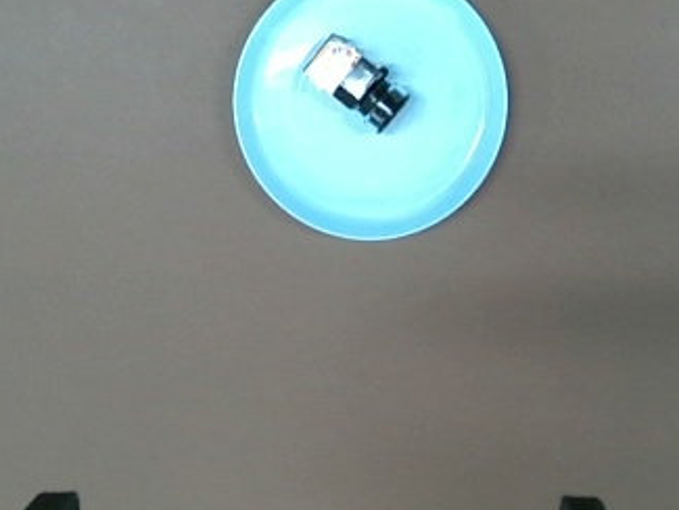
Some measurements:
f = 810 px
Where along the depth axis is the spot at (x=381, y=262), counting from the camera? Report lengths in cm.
That's 58.5 centimeters.

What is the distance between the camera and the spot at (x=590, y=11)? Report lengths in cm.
Around 54.1 centimeters.

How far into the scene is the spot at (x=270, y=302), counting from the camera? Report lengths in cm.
Its depth is about 59.7 centimeters.

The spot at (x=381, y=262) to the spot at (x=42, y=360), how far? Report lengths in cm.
Looks like 26.6 centimeters.

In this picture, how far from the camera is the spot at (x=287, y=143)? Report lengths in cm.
56.6 centimeters.

